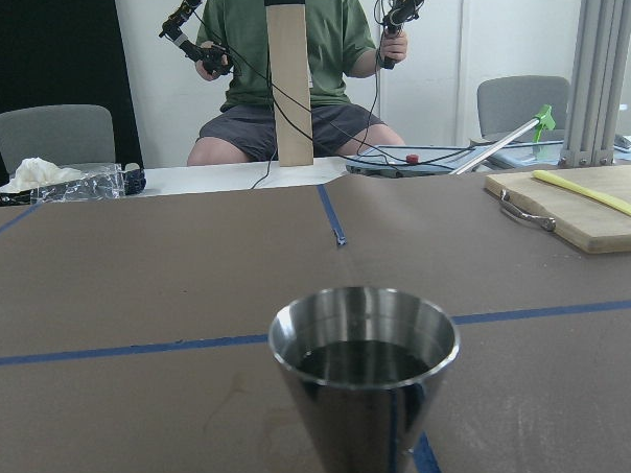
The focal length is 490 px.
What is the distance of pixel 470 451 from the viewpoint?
0.233 metres

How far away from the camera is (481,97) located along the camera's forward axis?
2289 millimetres

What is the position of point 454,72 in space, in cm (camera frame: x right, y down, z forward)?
(74.9, -88.2, 262.0)

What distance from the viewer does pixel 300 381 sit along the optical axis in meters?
0.110

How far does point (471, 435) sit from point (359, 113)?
1.422 m

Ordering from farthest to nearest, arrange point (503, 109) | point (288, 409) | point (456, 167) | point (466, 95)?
1. point (466, 95)
2. point (503, 109)
3. point (456, 167)
4. point (288, 409)

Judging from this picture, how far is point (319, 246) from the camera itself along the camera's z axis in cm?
49.0

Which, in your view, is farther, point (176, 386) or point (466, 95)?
point (466, 95)

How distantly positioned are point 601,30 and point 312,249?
50.0 centimetres

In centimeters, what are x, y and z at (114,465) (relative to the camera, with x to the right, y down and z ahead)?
(-9.9, 11.3, 23.7)

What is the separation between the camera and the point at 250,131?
1.531m

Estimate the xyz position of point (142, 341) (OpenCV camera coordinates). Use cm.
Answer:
(-12.2, 7.4, 34.1)

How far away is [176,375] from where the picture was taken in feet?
0.992

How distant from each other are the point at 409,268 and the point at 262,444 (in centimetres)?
22.7

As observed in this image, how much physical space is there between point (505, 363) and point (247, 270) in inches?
9.27

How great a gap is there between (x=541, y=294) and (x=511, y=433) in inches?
6.28

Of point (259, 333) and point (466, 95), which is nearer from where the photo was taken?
point (259, 333)

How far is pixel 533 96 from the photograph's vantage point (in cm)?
229.6

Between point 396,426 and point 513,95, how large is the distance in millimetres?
2460

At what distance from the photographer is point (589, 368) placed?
0.287m

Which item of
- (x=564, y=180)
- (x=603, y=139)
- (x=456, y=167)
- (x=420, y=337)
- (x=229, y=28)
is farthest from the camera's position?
(x=229, y=28)

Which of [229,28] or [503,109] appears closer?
[229,28]

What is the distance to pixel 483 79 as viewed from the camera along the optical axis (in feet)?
8.693
